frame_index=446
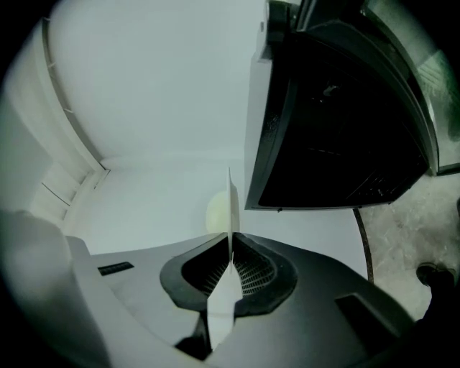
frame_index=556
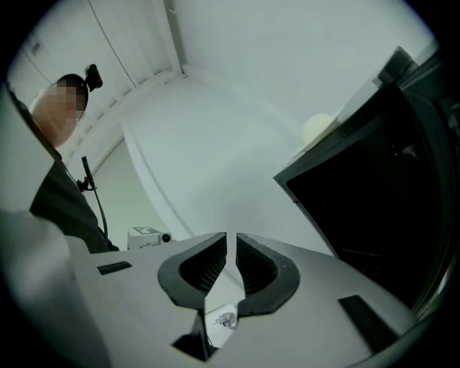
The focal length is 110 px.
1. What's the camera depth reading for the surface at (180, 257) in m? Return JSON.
{"estimate_m": 0.056}
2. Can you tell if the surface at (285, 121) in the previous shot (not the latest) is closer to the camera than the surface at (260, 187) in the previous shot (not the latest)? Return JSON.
{"estimate": true}
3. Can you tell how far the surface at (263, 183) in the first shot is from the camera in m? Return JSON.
{"estimate_m": 0.209}
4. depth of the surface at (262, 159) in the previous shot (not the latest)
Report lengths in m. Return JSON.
{"estimate_m": 0.163}
